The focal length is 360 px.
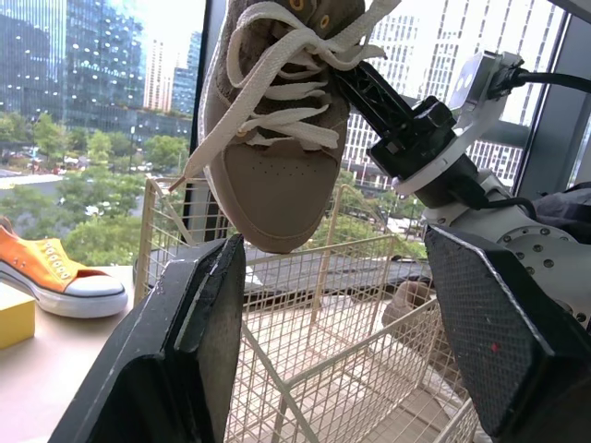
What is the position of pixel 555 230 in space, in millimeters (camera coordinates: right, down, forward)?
(157, 7, 224)

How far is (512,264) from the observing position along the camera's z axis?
0.072 meters

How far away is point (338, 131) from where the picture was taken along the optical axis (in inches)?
9.00

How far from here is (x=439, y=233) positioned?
0.100 m

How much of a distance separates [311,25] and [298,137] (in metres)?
0.061

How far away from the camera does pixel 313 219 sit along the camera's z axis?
0.756 feet

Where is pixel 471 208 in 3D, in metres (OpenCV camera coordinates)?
(0.115, -0.007, 0.246)

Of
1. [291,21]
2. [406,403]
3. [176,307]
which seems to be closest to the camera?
[176,307]

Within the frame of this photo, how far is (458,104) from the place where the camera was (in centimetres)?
24.9

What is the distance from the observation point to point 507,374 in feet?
0.214

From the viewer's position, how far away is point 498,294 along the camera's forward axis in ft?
0.225

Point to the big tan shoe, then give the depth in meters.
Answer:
(276, 138), 0.213 meters

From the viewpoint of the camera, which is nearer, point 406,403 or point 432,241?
point 432,241

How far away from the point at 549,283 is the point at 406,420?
0.240 meters

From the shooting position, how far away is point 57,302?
0.442 metres

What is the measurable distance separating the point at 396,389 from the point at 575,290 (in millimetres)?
270

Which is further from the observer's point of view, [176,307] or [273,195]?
[273,195]

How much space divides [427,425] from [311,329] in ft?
0.579
